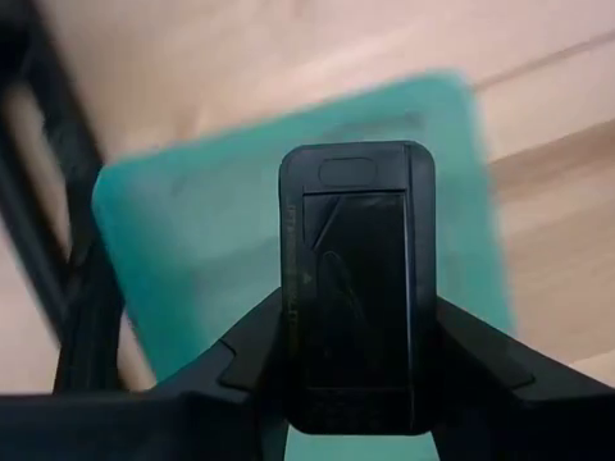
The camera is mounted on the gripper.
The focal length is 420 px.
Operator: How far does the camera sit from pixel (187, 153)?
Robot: 26.5 cm
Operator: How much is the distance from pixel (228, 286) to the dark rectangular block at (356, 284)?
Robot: 21.8 cm
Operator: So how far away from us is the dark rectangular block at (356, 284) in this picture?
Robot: 7.8 cm
